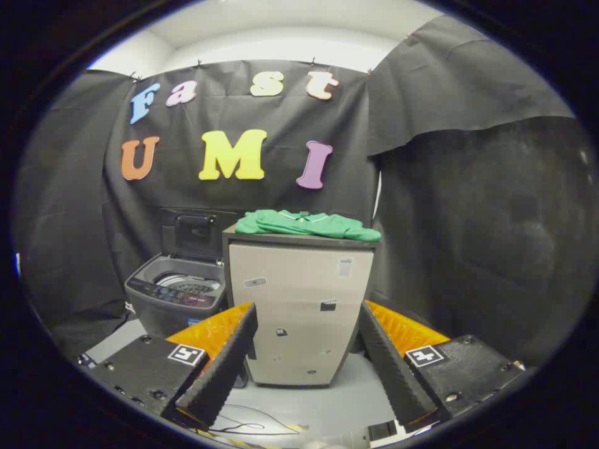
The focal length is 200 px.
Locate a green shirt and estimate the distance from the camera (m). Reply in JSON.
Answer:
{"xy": [307, 224], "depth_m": 0.511}

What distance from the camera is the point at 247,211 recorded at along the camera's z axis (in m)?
1.05

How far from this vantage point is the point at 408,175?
2.427ft

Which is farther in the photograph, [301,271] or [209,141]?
[209,141]

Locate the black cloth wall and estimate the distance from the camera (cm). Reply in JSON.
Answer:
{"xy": [469, 218], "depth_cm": 44.3}

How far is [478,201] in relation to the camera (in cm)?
40.3

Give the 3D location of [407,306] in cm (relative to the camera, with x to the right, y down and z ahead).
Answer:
(48.3, 43.0, 74.5)

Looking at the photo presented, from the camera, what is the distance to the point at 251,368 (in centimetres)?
56.6

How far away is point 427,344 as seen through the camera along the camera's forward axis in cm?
7.3

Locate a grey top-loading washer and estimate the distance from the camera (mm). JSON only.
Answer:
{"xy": [176, 299], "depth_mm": 461}

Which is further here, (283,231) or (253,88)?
(253,88)

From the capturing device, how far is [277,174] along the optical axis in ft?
3.31

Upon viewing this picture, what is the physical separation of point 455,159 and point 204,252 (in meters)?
1.00

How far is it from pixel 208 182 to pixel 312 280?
83.7 cm

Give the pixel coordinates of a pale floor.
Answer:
(307, 408)

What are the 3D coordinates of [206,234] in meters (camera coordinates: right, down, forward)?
(-0.370, 0.046, 0.736)

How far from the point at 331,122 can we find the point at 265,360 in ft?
4.23

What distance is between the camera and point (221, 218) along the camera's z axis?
103.6 centimetres

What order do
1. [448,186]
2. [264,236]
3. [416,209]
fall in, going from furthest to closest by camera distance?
[416,209] → [448,186] → [264,236]

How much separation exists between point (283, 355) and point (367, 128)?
4.114 feet

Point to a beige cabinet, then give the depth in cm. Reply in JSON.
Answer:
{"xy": [301, 312], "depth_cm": 49.4}

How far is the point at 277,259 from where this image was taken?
44.9 centimetres
